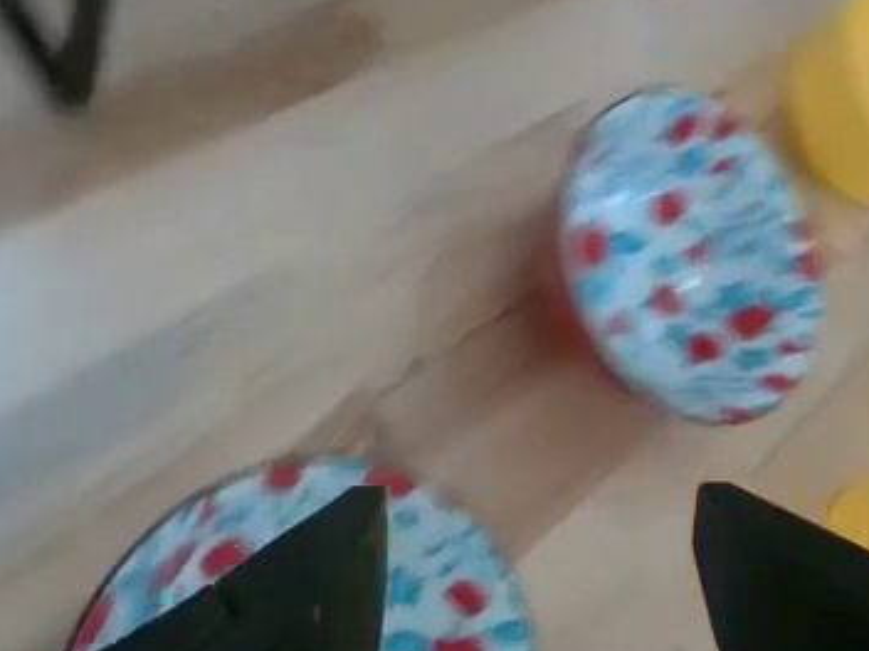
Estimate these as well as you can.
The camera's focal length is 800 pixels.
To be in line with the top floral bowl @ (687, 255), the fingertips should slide 3 in right.
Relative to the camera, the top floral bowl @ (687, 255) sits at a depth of 13 in.
